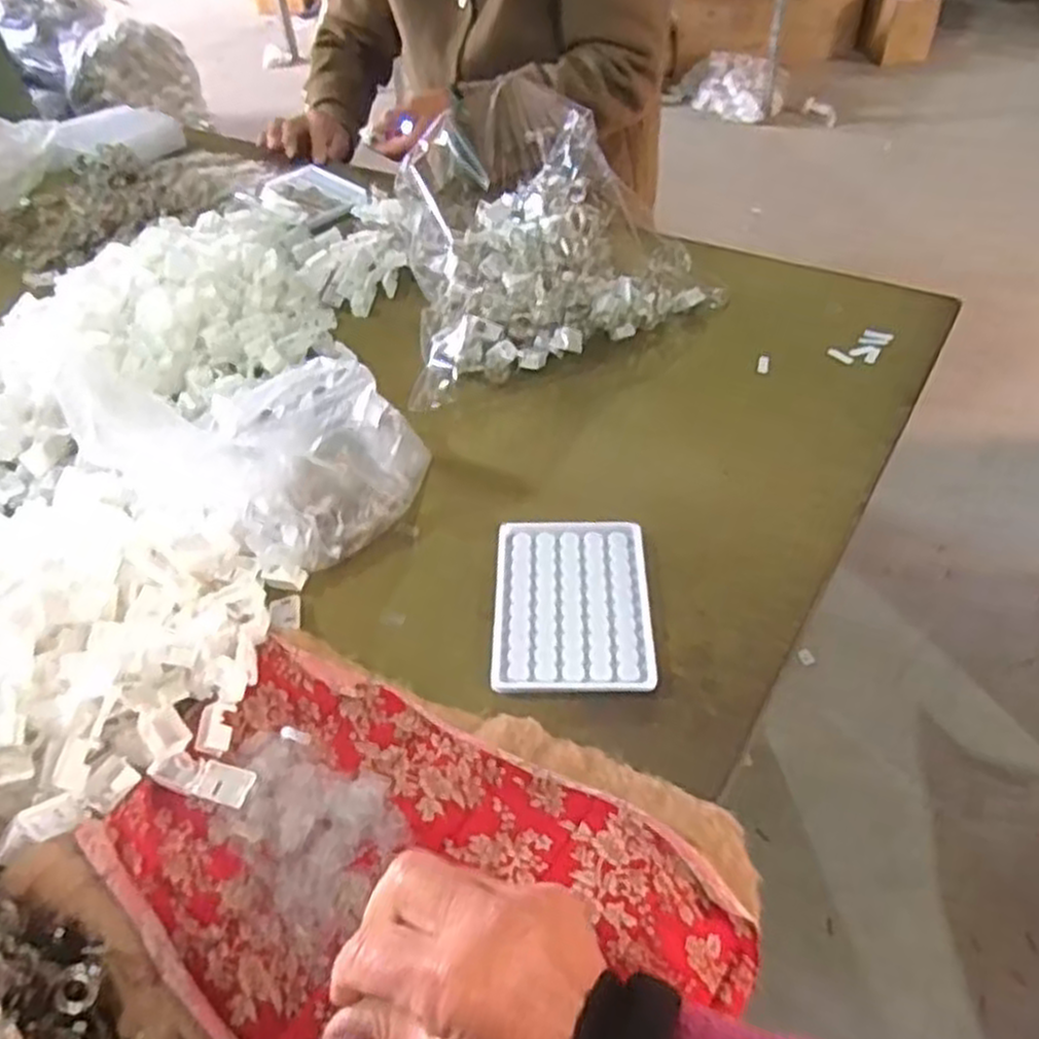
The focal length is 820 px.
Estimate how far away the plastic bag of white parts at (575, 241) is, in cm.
71.9
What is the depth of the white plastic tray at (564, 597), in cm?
51.1
